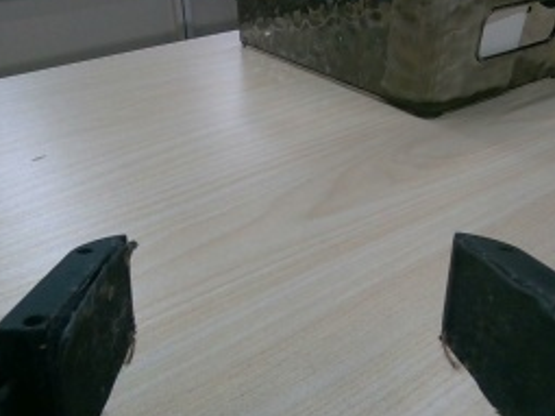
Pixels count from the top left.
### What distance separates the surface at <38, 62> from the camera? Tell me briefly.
Depth: 52.3 inches.

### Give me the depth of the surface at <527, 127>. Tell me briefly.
I'd say 12.9 inches.

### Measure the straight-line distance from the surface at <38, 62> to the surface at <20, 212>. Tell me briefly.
roughly 50.9 inches

